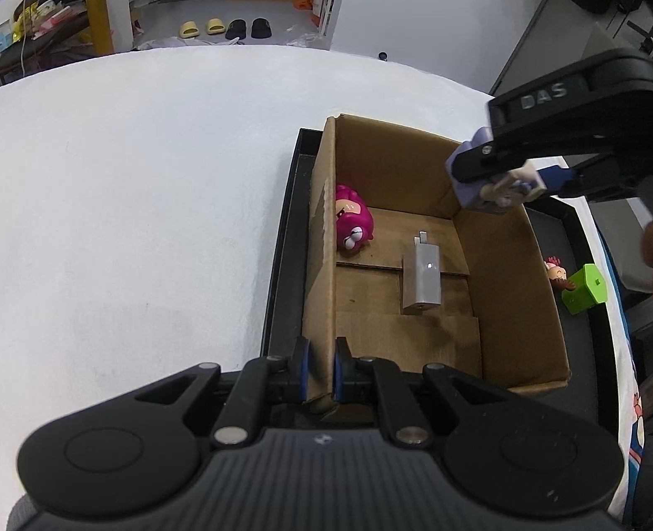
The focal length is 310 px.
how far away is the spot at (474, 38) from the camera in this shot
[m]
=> about 1.099 m
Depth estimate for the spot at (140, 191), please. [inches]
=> about 10.7 in
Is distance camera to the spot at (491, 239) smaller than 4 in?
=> no
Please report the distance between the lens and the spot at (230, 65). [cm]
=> about 40.8 cm
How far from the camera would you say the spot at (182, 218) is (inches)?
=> about 10.4 in
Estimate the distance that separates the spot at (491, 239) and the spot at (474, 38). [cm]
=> about 151.3 cm
